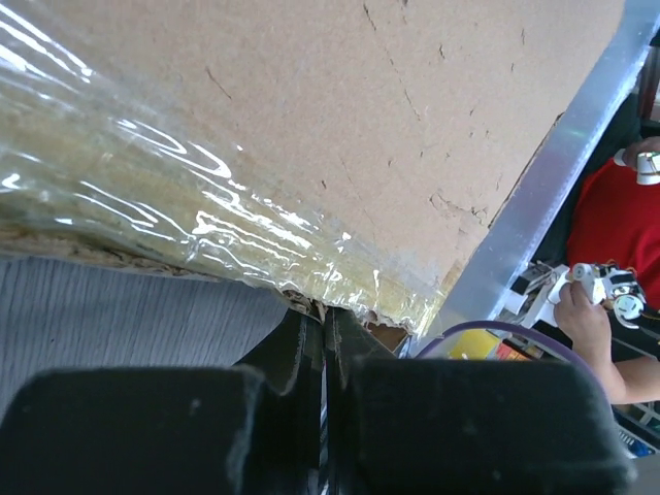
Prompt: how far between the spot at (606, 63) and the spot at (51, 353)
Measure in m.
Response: Approx. 0.598 metres

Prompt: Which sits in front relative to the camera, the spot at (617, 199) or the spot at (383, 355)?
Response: The spot at (383, 355)

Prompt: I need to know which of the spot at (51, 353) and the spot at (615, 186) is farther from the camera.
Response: The spot at (615, 186)

